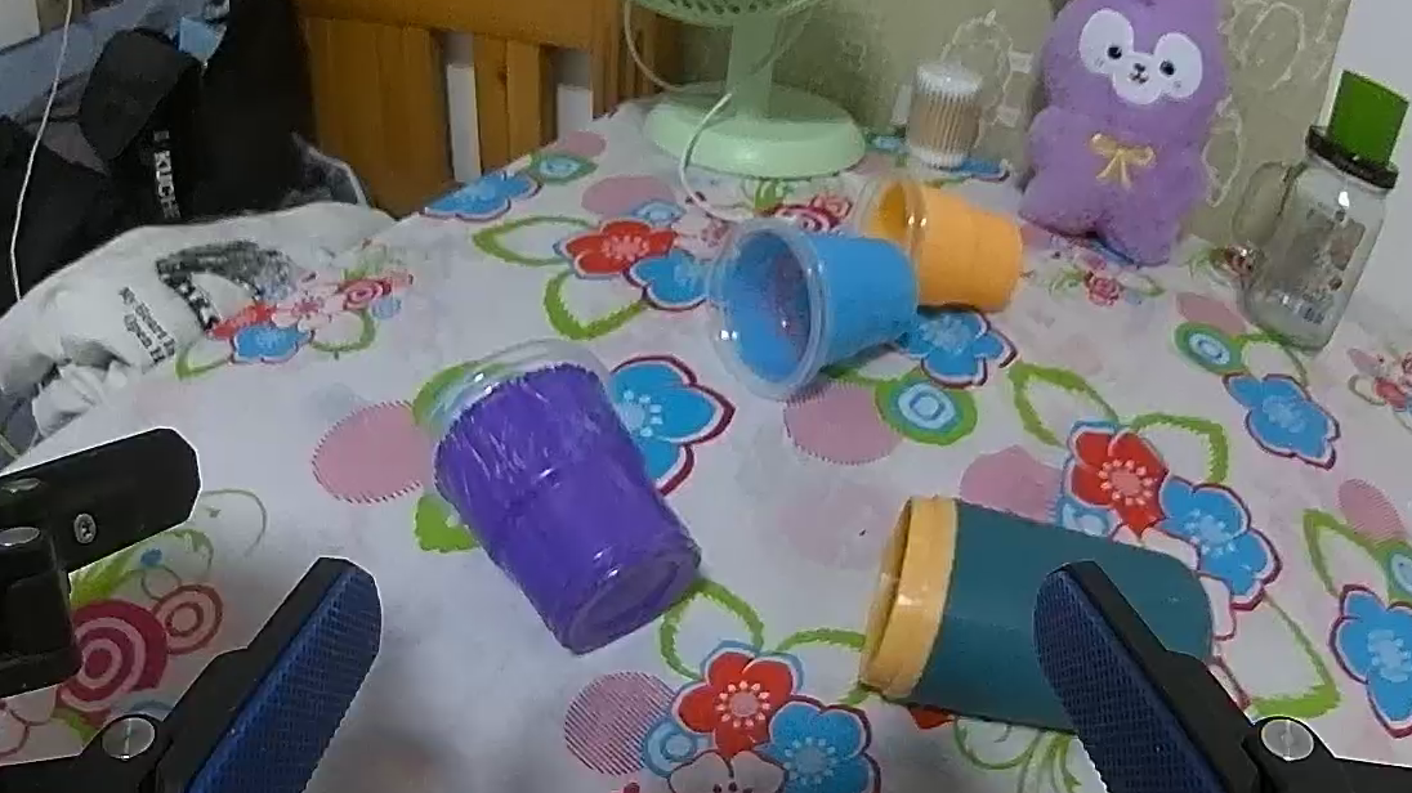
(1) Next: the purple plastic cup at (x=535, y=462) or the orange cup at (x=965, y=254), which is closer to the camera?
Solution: purple plastic cup
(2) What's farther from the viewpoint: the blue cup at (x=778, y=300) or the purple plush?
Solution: purple plush
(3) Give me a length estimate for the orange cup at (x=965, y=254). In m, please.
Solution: 0.091
